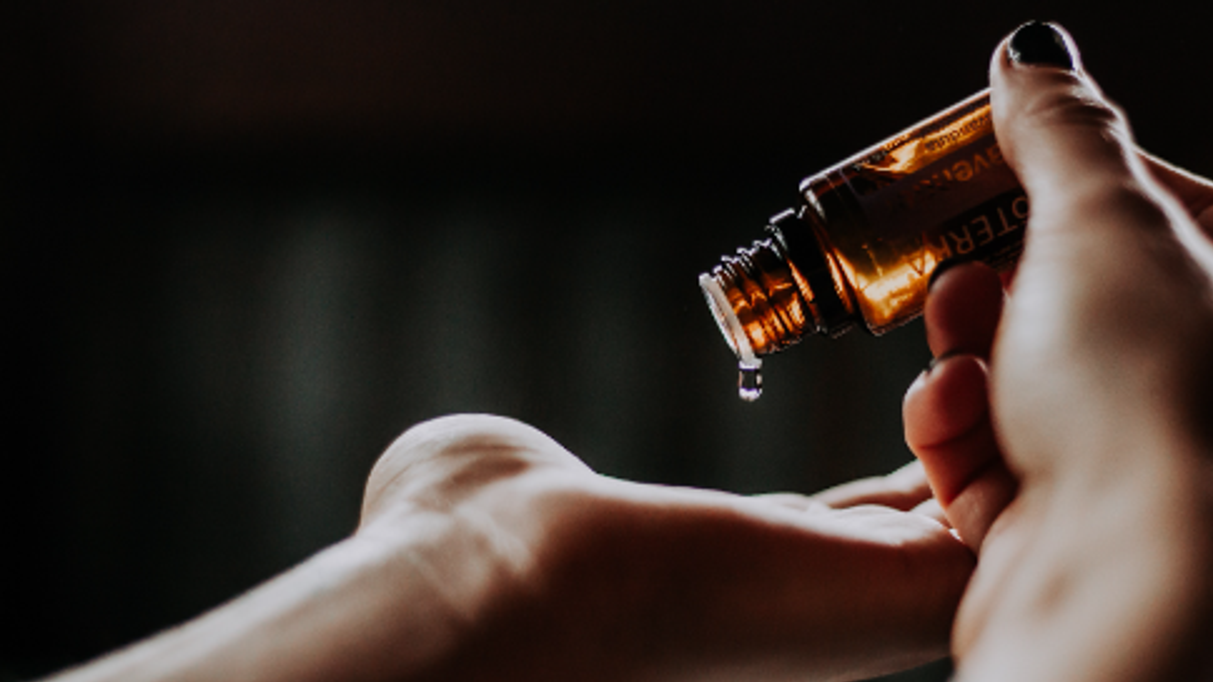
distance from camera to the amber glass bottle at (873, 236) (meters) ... 0.201
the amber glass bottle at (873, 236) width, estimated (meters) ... 0.027
